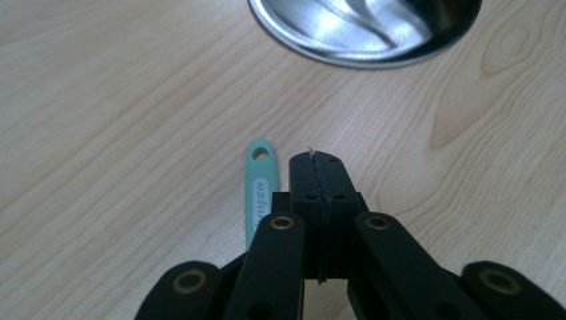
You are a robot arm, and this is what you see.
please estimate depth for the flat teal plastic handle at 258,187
Approx. 0.129 m.

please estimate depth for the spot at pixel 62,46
Approx. 0.174 m.

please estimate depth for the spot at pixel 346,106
Approx. 0.150 m.

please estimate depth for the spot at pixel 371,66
Approx. 0.157 m.

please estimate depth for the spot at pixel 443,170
Approx. 0.135 m.

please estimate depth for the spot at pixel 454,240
Approx. 0.123 m.

